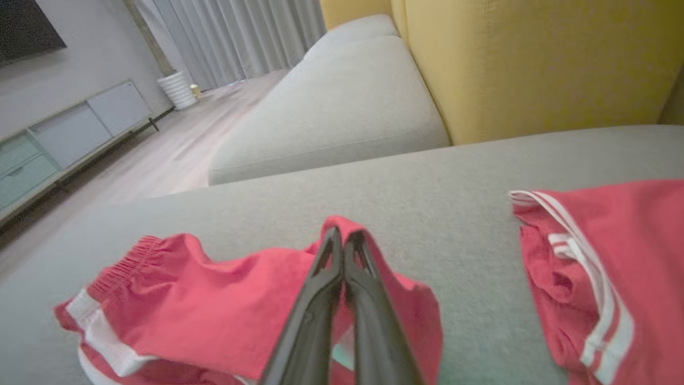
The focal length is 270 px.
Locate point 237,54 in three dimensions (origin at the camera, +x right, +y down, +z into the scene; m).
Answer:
(-1.369, -1.801, 3.600)

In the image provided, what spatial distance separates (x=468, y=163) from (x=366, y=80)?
0.519 m

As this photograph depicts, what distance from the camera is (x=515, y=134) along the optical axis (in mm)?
448

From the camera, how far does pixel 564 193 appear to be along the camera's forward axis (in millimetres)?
209

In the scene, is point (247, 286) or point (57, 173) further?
point (57, 173)

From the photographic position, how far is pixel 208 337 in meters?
0.150

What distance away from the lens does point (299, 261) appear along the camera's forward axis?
178mm

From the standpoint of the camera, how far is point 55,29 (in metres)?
2.172

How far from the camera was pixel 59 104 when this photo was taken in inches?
84.08

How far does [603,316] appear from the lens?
0.126 m

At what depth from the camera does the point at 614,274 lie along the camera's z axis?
0.485 ft

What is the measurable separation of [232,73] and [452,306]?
13.930 ft

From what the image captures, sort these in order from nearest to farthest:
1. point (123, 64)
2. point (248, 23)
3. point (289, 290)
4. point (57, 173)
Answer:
point (289, 290) → point (57, 173) → point (123, 64) → point (248, 23)

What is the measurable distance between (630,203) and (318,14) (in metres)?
3.765

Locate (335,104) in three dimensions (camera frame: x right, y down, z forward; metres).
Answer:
(-0.015, -0.211, 0.663)

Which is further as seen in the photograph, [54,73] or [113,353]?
[54,73]

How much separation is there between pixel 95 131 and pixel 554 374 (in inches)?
114.46

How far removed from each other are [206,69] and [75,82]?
168.7cm

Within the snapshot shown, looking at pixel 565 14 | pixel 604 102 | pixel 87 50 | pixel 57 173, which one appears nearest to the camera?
pixel 565 14

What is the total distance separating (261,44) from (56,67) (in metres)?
2.079

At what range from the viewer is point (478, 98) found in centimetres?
45.0

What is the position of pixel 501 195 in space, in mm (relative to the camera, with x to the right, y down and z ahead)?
(155, 3, 260)

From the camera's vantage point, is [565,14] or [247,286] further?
[565,14]
